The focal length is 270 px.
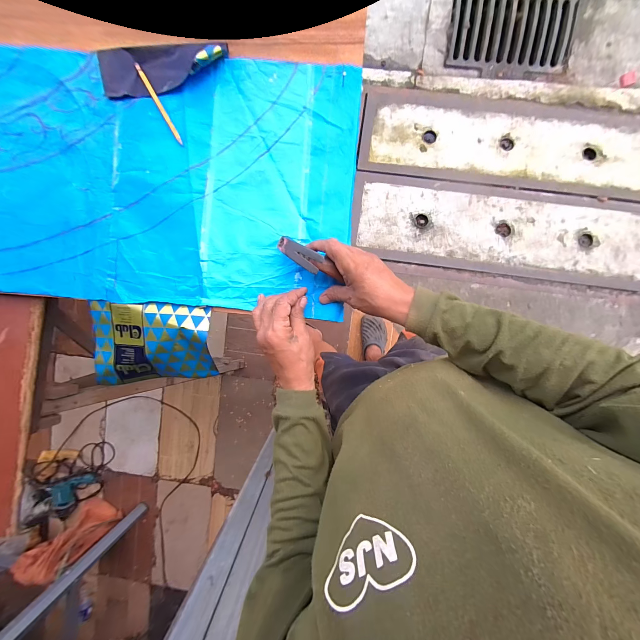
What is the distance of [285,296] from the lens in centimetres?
38.6

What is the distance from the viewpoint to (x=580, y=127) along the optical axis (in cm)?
132.5

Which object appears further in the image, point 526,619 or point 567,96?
point 567,96

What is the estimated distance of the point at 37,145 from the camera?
445 mm

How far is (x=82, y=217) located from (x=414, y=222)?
1263 millimetres

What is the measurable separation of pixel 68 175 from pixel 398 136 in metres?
1.392

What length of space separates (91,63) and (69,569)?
172.3cm

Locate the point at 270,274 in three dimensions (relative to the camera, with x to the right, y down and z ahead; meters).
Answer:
(-0.082, -0.074, 0.442)

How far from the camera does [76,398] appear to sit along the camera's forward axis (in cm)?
62.8

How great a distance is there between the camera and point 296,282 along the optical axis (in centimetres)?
43.8

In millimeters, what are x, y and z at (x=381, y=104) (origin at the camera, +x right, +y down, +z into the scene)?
(309, -1087, 1362)

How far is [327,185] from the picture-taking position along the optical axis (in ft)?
1.423

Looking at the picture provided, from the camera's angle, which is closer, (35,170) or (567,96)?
(35,170)

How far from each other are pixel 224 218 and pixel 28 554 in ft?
5.558

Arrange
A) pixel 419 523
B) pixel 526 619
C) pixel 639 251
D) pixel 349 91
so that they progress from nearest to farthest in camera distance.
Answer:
pixel 526 619 < pixel 419 523 < pixel 349 91 < pixel 639 251

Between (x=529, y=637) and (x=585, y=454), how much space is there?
5.39 inches

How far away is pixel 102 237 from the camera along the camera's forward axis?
443 mm

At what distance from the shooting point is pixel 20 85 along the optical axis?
0.441 m

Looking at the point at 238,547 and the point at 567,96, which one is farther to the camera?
the point at 567,96

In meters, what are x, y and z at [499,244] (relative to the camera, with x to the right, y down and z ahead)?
(0.865, -0.364, 1.297)

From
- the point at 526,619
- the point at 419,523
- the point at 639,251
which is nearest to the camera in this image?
the point at 526,619

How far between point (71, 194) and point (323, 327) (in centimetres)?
101.5

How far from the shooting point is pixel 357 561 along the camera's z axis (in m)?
0.204
